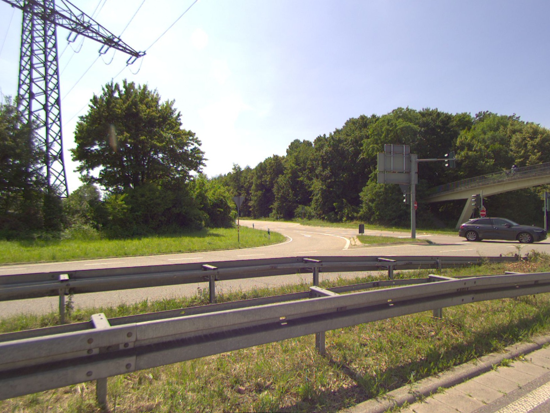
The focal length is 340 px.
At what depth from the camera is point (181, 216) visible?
26011 millimetres

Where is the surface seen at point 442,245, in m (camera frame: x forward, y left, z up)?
(17.88, -8.70, -1.96)

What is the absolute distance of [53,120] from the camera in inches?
1068

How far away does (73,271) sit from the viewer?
30.7ft

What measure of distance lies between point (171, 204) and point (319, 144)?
57739mm

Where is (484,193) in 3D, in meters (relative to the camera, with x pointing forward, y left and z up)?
(49.88, -30.13, 1.75)

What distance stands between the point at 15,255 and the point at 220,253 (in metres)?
7.70

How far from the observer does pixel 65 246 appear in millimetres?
14905

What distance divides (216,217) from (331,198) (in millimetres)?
35249

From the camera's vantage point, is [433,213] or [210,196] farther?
[433,213]

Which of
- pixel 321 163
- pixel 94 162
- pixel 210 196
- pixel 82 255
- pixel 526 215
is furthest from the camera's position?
pixel 321 163

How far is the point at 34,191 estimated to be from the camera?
20031mm

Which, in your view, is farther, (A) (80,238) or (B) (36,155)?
(B) (36,155)

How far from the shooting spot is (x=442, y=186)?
178ft

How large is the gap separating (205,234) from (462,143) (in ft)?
154

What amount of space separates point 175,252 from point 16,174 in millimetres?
12654

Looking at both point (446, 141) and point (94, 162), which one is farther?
point (446, 141)

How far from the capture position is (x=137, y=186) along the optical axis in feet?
75.7

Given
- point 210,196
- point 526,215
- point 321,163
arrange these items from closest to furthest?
point 210,196 < point 526,215 < point 321,163

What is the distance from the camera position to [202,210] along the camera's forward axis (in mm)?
29711

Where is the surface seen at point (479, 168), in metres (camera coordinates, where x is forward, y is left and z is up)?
(51.26, -30.22, 5.41)

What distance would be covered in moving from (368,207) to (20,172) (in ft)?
163

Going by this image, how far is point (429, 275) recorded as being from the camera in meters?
7.49
